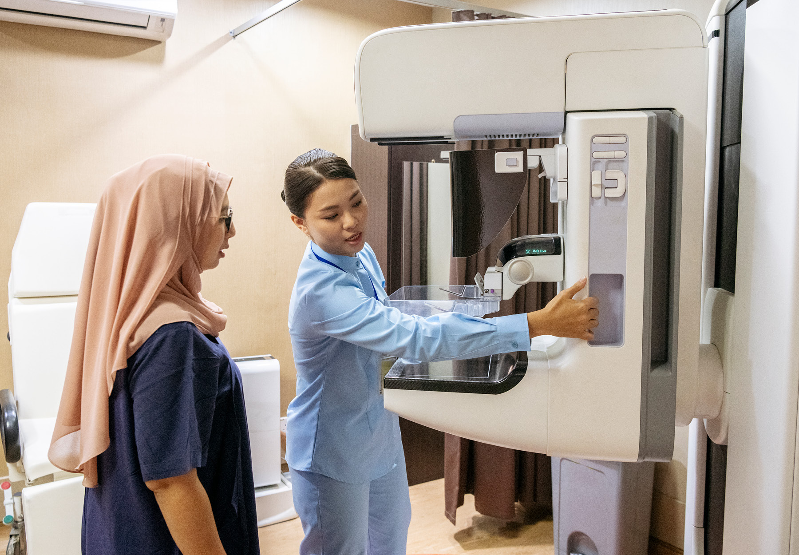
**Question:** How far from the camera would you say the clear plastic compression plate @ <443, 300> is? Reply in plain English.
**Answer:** 1.86 m.

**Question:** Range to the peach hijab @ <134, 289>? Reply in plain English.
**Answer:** Close to 1.50 m.

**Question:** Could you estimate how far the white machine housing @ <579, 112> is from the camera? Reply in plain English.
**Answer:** The camera is 1.46 m from the white machine housing @ <579, 112>.

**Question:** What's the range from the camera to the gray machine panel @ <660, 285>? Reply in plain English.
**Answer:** It's 1.50 m away.

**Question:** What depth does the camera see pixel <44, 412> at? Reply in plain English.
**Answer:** About 2.76 m.

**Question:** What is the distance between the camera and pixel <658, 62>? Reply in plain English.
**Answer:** 1.43 m, roughly.

